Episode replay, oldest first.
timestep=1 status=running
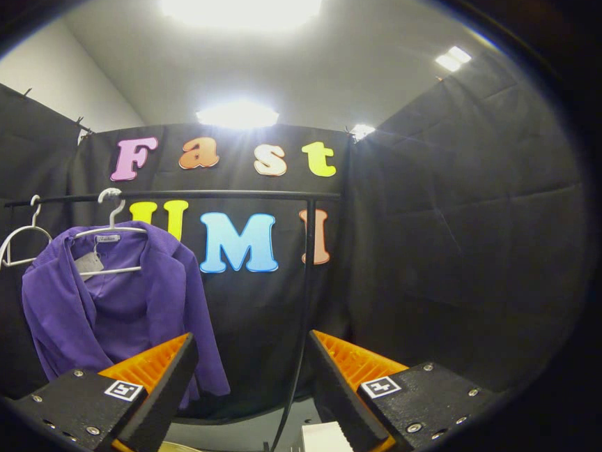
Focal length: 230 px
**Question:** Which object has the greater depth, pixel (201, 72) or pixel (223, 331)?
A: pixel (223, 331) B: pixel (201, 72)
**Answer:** B

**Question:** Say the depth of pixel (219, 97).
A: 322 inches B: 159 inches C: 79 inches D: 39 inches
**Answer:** C

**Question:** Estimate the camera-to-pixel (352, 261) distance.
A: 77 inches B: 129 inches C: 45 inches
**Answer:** C

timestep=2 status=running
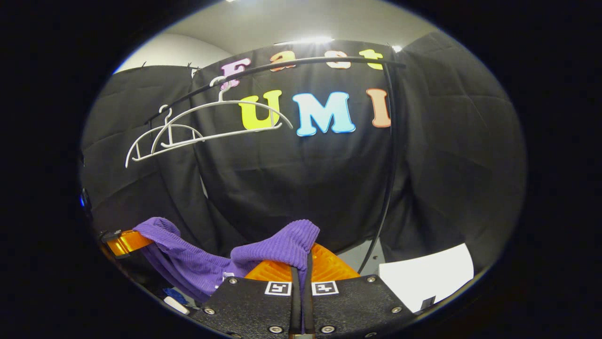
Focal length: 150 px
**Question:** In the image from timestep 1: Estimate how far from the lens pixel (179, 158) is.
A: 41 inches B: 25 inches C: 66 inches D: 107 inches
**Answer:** A

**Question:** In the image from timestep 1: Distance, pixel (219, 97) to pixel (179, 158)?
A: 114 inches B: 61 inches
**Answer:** B

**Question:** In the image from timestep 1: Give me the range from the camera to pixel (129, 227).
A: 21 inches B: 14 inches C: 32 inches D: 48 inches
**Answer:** B

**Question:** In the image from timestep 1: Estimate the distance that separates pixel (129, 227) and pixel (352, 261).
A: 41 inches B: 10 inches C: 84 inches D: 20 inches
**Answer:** A

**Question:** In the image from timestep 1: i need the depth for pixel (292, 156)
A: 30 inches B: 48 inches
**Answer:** B

